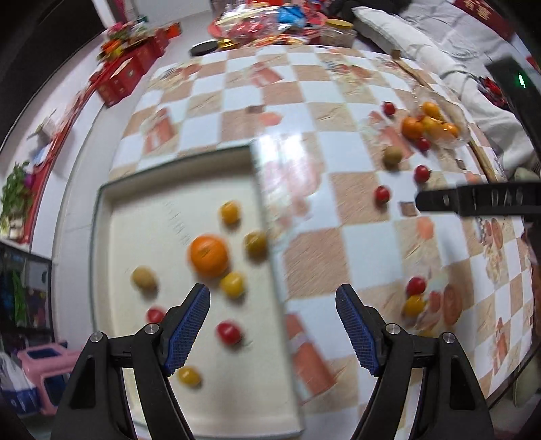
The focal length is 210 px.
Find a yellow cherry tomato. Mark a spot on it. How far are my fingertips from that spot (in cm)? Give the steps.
Where the fingertips would meet: pixel (272, 285), depth ~ 13.1 cm
Yellow cherry tomato: pixel (232, 283), depth ~ 17.6 cm
Ahead = object depth - fingertip depth = 17.6 - 13.1 = 4.5 cm
Right of the fingertips ~ -3.5 cm
Down from the fingertips ~ 1.1 cm
Total distance = sqrt(ahead**2 + right**2 + down**2) = sqrt(4.5**2 + (-3.5)**2 + 1.1**2) = 5.8 cm
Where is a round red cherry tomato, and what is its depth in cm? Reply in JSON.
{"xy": [228, 330], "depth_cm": 16.3}
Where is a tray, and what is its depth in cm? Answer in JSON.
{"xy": [149, 214], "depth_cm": 21.6}
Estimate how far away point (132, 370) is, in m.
0.162
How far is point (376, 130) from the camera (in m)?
0.249
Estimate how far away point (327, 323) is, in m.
0.181
